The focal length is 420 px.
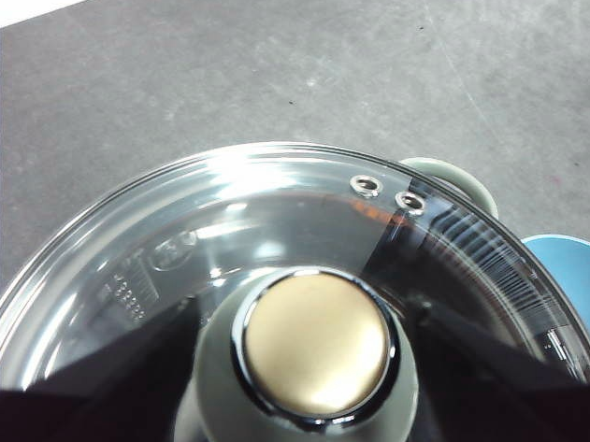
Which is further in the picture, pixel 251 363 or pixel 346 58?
pixel 346 58

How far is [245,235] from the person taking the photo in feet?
0.584

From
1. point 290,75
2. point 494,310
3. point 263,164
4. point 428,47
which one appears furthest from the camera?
point 428,47

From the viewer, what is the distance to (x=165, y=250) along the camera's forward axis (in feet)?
0.553

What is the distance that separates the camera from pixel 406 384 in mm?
92

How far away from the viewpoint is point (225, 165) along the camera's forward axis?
0.588 ft

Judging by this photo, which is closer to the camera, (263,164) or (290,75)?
(263,164)

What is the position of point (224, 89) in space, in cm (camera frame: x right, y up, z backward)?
(-7.5, 14.2, -45.8)

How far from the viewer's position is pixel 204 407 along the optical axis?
0.293 ft

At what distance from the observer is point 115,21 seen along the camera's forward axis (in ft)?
1.683

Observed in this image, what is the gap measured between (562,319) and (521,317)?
0.013 meters

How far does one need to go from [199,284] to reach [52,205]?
0.260m

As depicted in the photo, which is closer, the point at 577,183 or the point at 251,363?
the point at 251,363

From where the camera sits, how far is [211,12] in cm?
53.7

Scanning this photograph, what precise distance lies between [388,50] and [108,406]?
1.729ft

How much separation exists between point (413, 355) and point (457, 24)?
0.568 metres

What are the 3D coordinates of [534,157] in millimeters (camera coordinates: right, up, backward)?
(243, 65, -428)

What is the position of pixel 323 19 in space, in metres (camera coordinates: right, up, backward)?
(0.037, 0.258, -0.543)

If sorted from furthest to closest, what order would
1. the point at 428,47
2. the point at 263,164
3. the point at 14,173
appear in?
1. the point at 428,47
2. the point at 14,173
3. the point at 263,164

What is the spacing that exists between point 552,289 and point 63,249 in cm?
17.7

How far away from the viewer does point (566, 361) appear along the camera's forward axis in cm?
14.2

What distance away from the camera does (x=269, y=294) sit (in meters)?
0.098

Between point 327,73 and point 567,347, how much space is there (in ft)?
1.323
